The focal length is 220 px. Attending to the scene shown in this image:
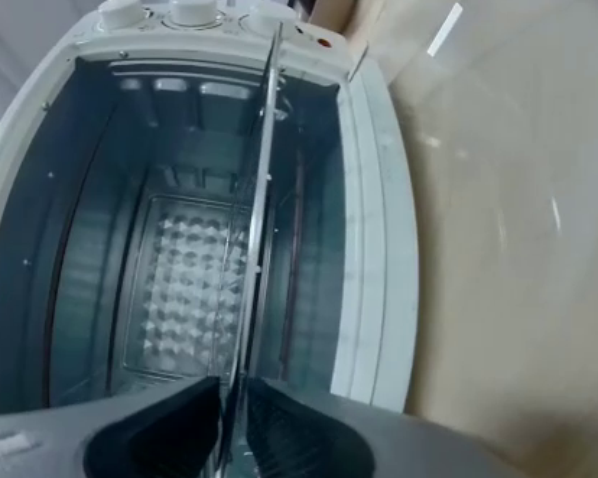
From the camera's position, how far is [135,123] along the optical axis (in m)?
0.171

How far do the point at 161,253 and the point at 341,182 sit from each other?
0.280m

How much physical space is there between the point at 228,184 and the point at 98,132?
0.180 m

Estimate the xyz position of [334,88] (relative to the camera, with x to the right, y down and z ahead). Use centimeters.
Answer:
(3.2, -11.7, 16.2)

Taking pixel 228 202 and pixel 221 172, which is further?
pixel 228 202

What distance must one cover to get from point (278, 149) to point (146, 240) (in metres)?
0.238

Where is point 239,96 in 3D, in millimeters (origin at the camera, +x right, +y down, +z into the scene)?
(-43, -121, 165)

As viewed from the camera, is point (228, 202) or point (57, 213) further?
point (228, 202)

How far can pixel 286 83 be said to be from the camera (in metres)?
0.157

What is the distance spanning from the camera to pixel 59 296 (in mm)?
102

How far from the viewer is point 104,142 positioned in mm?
150

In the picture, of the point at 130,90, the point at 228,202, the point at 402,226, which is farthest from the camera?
the point at 228,202

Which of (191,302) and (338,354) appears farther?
(191,302)

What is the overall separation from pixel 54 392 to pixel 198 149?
0.955ft

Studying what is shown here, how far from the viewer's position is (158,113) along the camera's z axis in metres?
0.168

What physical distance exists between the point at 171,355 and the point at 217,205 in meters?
0.255

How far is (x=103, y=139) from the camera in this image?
0.484ft

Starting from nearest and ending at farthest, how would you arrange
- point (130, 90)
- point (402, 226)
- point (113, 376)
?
point (402, 226) → point (130, 90) → point (113, 376)

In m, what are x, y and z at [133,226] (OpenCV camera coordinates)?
(-0.229, -0.026, 0.250)

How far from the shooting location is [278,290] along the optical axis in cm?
25.5

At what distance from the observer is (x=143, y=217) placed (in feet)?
0.908

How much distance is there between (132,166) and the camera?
22.3 cm

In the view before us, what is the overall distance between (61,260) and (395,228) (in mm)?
228
